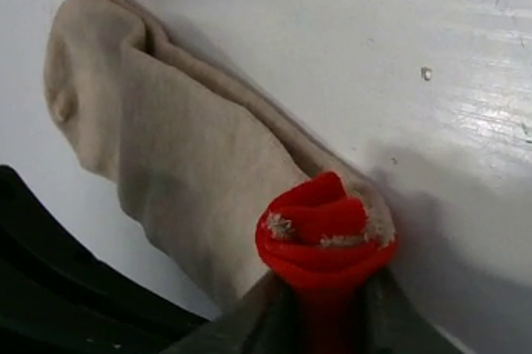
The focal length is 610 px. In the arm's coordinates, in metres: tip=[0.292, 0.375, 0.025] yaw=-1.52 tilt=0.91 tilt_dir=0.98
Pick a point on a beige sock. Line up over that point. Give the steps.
Beige sock: pixel (192, 143)
Spot straight below the gripper: (366, 258)
Offset right in the image ≈ -0.063 m
Offset up in the image ≈ 0.020 m
Image right, in the arm's axes = (cos(yaw), sin(yaw)) = (cos(-1.52), sin(-1.52)) = (0.051, -0.999)
Image up, in the arm's axes = (-sin(yaw), cos(yaw)) = (0.999, 0.051)
Move = offset right * image right + offset up * image up = -0.063 * (0.051, -0.999) + 0.020 * (0.999, 0.051) = (0.017, 0.064) m
Goal = tip + move = (0.292, 0.375) + (0.017, 0.064) = (0.309, 0.439) m
Length of the move = sqrt(0.017^2 + 0.064^2) = 0.066 m
Lined up to begin with (within 0.02 m)? 0.066 >= 0.02, so no
